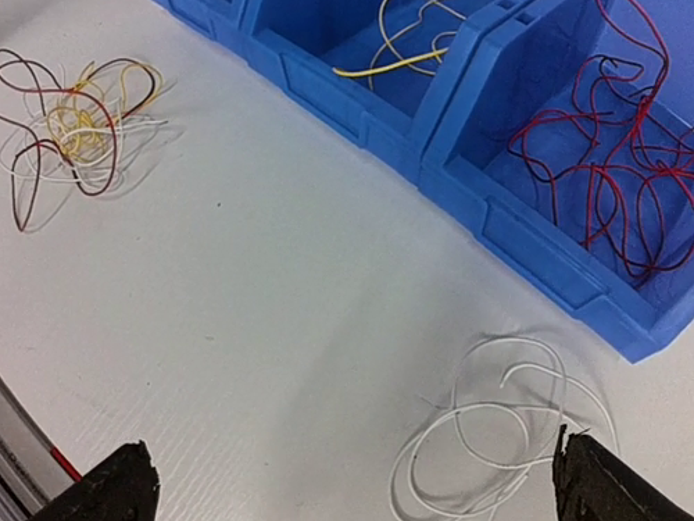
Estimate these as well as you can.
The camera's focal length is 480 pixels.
* **measured fingertip distance to the white coil at pixel [492, 438]:** 15.4 centimeters
